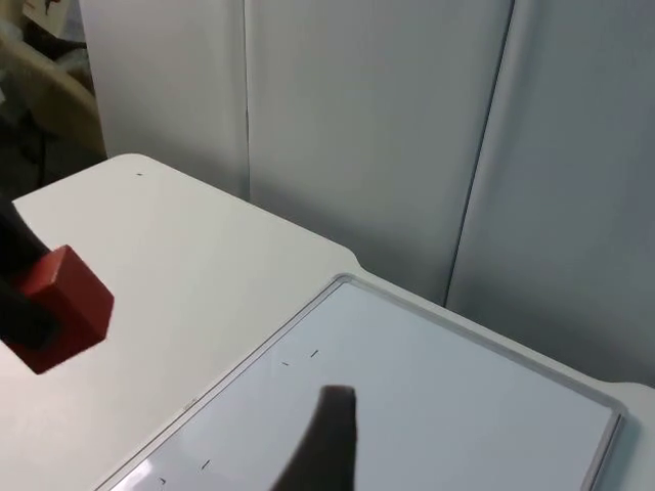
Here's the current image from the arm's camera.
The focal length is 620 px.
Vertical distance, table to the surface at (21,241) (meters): 0.308
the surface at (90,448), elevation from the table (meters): 0.000
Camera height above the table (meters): 0.539
